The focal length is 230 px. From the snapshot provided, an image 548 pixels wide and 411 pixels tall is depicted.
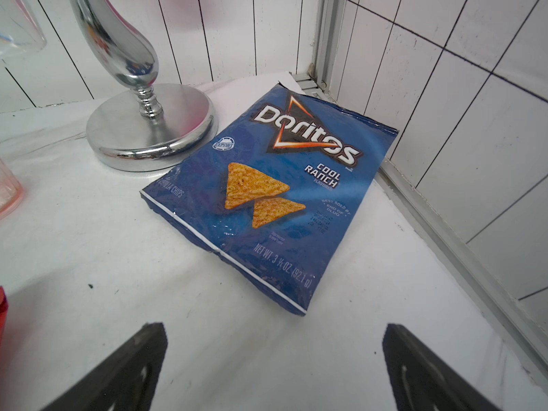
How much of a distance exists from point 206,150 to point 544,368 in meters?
0.33

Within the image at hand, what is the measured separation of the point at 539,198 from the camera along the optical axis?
181mm

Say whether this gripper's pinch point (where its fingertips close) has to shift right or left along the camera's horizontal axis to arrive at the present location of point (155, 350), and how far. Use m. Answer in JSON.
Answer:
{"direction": "left", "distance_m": 0.047}

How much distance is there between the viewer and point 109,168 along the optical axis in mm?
254

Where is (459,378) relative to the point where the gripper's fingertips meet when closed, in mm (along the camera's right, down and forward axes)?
(51, -5, -31)

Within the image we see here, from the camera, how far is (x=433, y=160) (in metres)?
0.26

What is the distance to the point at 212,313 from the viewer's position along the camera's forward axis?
0.535ft

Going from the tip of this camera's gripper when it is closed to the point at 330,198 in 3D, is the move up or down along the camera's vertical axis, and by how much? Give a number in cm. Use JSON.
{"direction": "up", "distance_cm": 5.7}

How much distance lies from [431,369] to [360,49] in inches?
15.19

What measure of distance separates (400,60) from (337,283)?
267mm

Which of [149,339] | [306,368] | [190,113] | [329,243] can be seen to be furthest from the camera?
[190,113]

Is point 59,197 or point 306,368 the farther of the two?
point 59,197

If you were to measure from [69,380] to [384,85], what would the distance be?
0.41m

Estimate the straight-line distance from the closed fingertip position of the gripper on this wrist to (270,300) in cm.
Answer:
7.5

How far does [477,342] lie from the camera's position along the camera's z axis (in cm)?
15.2

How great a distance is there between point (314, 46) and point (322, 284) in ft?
1.35

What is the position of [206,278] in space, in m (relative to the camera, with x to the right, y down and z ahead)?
(-0.052, 0.053, 0.179)

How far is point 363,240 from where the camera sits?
0.656 feet

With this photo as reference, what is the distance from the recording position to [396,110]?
299 mm

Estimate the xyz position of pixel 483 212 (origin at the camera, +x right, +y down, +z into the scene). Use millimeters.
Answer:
(205, 6, 221)

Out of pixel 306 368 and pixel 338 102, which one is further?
pixel 338 102

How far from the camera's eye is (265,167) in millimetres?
231

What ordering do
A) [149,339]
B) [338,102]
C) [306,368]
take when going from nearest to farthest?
[149,339] < [306,368] < [338,102]

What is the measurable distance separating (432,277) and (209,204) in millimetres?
193

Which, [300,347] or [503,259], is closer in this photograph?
[300,347]

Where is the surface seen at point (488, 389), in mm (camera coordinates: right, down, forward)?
(130, 103, 136)

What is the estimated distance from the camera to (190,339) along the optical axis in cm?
15.3
